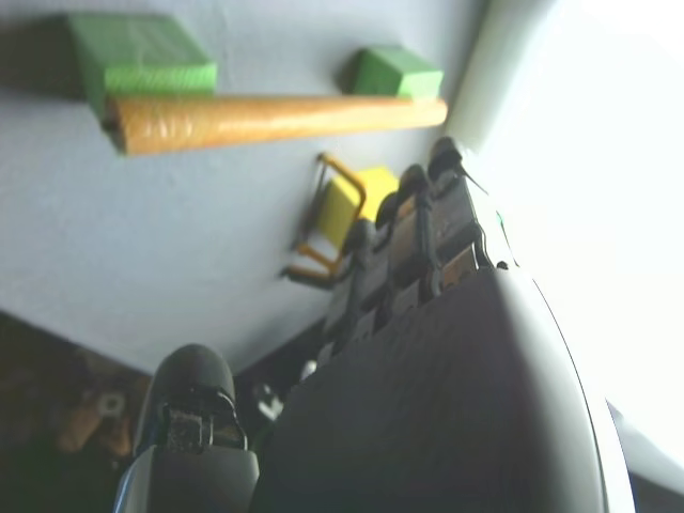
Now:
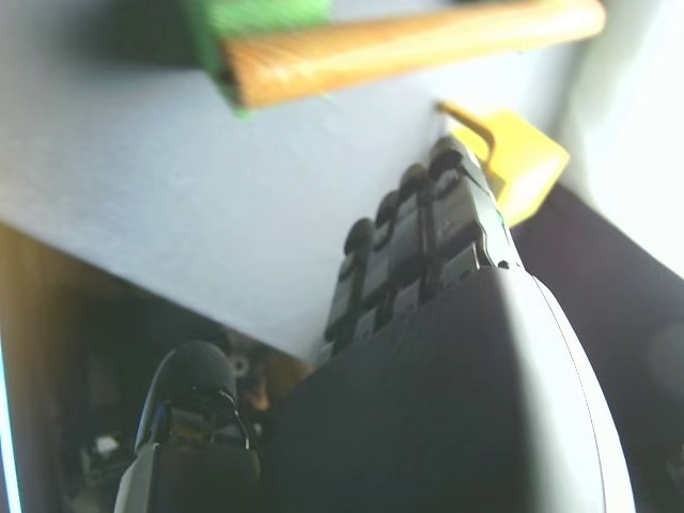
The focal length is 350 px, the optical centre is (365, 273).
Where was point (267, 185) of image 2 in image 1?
[145, 210]
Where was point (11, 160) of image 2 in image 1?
out of view
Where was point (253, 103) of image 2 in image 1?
[136, 151]
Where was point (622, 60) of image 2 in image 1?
[470, 141]
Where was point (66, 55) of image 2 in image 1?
out of view
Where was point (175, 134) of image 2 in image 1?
[48, 155]
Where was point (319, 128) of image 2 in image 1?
[205, 164]
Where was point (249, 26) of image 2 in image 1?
[138, 86]
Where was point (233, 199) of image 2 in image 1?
[105, 221]
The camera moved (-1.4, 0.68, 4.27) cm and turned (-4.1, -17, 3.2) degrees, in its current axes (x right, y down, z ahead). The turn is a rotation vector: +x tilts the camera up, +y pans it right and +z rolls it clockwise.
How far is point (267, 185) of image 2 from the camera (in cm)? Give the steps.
Match in image 1: (145, 210)
Lens distortion: small
Corrected for the turn = (145, 210) rotated by (4.1, 17, -3.2) degrees = (265, 202)
Parallax in y = 202 − 185 = 17 px
Pixels from centre = 202 − 273 = -71 px
Depth = (focal length × move down − pixels from centre × move ahead) / parallax = (350 × 0.68 − (-71) × 4.27) / 17 = (238 − (-303.17)) / 17 = 541.17 / 17 = 31.8 cm
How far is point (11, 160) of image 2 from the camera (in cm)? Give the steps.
Match in image 1: out of view, so can't triangulate
Depth by eye ≈ 20.0 cm
